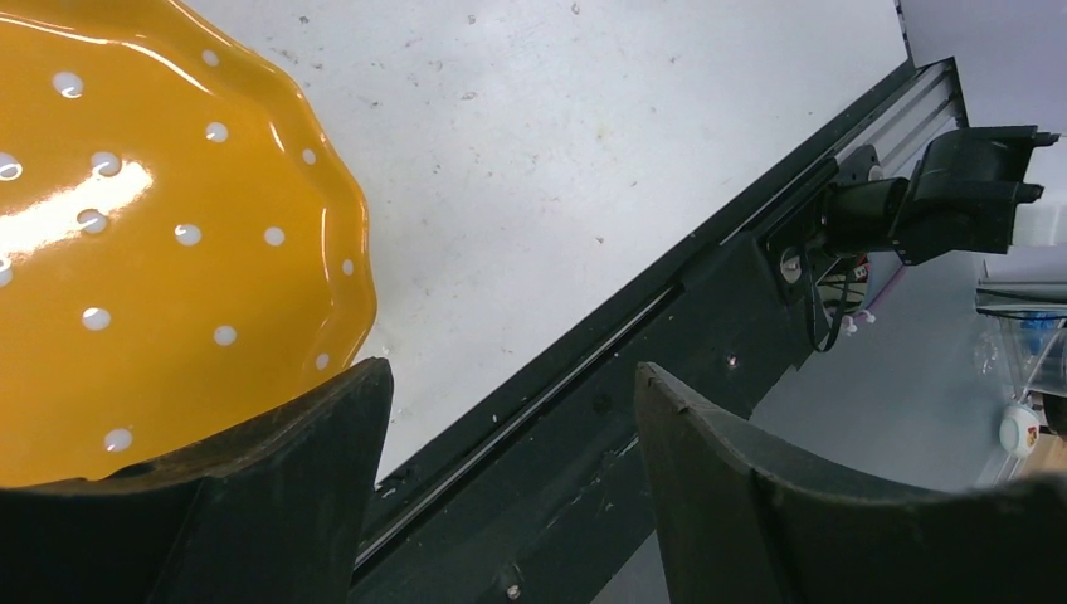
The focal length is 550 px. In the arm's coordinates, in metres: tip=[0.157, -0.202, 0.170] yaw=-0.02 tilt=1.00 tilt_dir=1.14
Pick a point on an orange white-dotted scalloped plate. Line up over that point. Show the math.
Orange white-dotted scalloped plate: at (186, 290)
Where the gripper would land: (357, 338)
Error right in the picture ≈ -0.077 m
Error up in the picture ≈ 0.022 m
Picture right, in the arm's axes = (cos(yaw), sin(yaw)) = (cos(-0.02), sin(-0.02)) = (1.000, -0.020)
Picture up, in the arm's axes = (-sin(yaw), cos(yaw)) = (0.020, 1.000)
Move = error right × picture right + error up × picture up = -0.077 × (1.000, -0.020) + 0.022 × (0.020, 1.000) = (-0.077, 0.024) m
New position = tip + move = (0.157, -0.202) + (-0.077, 0.024) = (0.080, -0.178) m
Length of the move = √((-0.077)² + 0.024²) = 0.081 m
Lined up to begin with (within 0.02 m)? 0.081 ≥ 0.02, so no
